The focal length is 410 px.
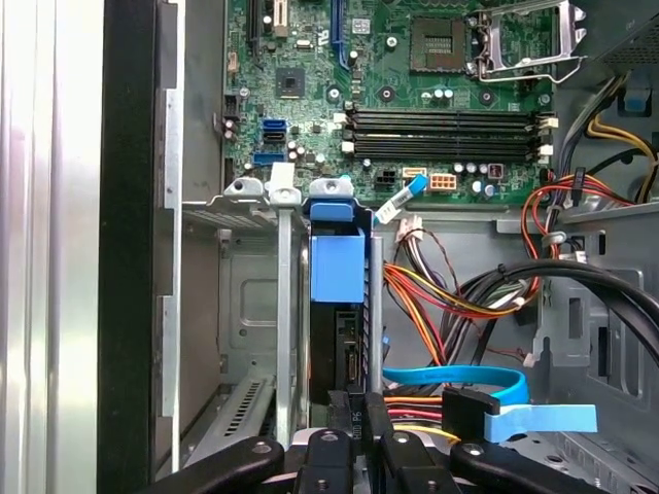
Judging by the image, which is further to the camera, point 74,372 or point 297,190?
point 74,372

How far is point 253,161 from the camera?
0.29 m

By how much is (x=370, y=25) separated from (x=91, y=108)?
0.23 metres

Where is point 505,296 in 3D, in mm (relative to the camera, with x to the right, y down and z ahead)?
(121, 31, 281)

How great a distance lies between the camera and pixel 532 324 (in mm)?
313

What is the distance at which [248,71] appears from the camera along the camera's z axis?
0.979 ft

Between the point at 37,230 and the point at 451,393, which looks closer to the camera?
the point at 451,393

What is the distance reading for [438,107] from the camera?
301mm

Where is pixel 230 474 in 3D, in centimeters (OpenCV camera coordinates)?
(-2.3, 5.2, 9.4)

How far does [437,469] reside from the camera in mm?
92

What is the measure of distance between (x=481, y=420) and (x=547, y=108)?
10.72 inches

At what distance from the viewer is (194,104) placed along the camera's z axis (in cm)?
23.5

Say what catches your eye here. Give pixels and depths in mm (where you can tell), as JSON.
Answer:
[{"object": "blue flat cable", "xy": [516, 389]}, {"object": "disk", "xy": [338, 266], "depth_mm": 159}]

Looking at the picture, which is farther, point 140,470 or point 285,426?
point 285,426

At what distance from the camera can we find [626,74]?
0.29m

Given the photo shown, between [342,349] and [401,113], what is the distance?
20.0 centimetres

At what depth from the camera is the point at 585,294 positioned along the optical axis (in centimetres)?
25.8

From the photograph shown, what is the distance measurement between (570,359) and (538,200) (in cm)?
10.9
